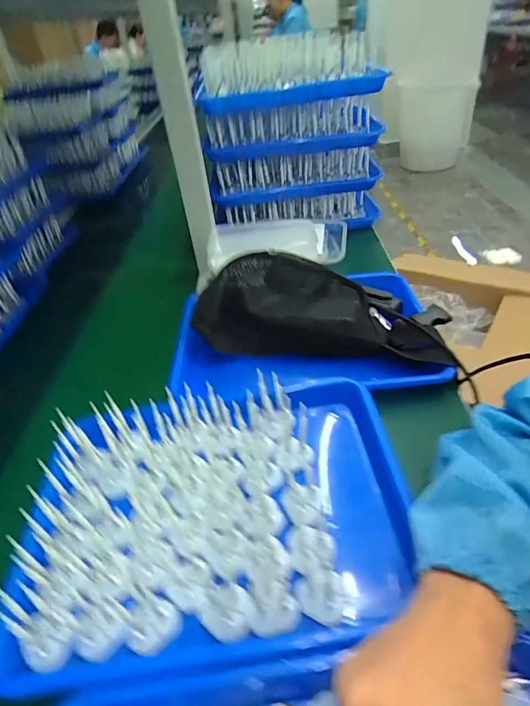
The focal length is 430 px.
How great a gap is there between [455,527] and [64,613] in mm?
295

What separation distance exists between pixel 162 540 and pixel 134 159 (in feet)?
4.944

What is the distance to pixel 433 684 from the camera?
211 millimetres

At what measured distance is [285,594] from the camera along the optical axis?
12.68 inches

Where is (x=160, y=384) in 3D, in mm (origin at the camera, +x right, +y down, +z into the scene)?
(-225, 67, 918)

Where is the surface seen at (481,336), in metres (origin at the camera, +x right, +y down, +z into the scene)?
(0.655, -0.051, 1.288)

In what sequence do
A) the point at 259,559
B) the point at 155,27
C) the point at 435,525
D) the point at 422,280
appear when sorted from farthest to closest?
1. the point at 422,280
2. the point at 155,27
3. the point at 259,559
4. the point at 435,525

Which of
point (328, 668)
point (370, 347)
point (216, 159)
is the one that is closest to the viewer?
point (328, 668)

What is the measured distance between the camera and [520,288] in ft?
4.517

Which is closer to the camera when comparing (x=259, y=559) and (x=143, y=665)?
(x=143, y=665)

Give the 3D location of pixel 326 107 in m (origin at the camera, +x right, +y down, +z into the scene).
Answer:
(0.107, -0.426, 0.740)

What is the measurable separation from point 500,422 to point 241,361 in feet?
1.023

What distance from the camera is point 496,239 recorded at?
2411 mm

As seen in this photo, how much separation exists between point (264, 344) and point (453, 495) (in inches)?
11.90

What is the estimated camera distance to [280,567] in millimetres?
337

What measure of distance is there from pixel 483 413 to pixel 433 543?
136 mm

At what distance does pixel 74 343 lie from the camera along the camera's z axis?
37.17 inches

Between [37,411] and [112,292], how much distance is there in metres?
0.294

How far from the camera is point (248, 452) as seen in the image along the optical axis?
1.425 ft

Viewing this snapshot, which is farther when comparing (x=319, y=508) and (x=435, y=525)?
(x=319, y=508)

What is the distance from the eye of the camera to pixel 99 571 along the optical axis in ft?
1.132

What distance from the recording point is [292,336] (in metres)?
0.542

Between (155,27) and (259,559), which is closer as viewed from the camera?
(259,559)
